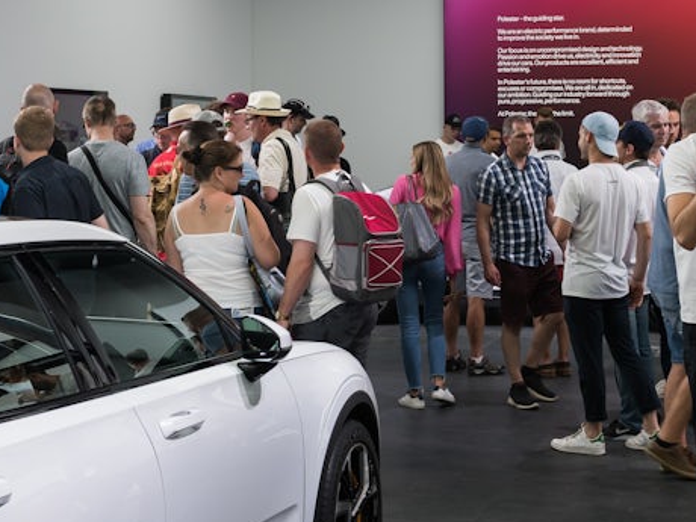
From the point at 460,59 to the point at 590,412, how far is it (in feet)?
33.2

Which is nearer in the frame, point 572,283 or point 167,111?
point 572,283

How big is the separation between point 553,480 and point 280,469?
10.2ft

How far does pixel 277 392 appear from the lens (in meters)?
3.95

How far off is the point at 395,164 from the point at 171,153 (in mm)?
8378

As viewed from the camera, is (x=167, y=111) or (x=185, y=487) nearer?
(x=185, y=487)

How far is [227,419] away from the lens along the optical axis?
357 cm

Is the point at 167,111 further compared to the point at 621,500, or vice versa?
the point at 167,111

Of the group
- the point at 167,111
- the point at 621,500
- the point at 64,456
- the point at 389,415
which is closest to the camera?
the point at 64,456

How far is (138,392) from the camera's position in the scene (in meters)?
3.20

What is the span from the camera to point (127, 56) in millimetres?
14280

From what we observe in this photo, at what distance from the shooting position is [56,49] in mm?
12748

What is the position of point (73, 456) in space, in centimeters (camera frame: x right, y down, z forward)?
(-51, 36, 279)

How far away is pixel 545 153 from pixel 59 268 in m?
7.56

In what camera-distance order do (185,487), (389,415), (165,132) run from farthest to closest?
(165,132), (389,415), (185,487)

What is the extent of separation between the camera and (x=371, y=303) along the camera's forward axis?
6.55 metres

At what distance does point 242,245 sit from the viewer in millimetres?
6073

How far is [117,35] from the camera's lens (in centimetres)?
1401

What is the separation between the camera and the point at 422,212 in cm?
832

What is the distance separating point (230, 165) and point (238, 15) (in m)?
11.6

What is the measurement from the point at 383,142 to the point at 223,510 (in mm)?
14075

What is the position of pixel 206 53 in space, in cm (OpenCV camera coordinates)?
(-156, -229, 1641)

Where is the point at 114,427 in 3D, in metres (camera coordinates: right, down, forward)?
(-0.47, 0.33, 2.99)
